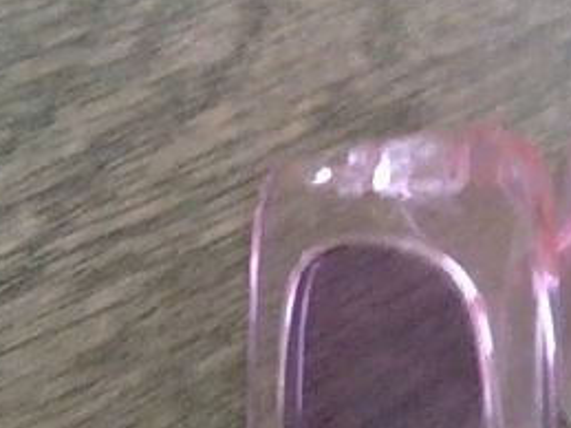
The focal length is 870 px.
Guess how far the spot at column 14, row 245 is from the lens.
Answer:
Around 3.9 inches.
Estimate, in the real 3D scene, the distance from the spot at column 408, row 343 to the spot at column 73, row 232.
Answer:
Around 1.7 inches.
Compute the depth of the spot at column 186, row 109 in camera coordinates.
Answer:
Around 4.1 inches.
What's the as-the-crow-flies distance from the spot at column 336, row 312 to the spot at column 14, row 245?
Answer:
Around 1.5 inches.
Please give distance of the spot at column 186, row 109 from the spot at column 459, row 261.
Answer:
Around 1.6 inches.
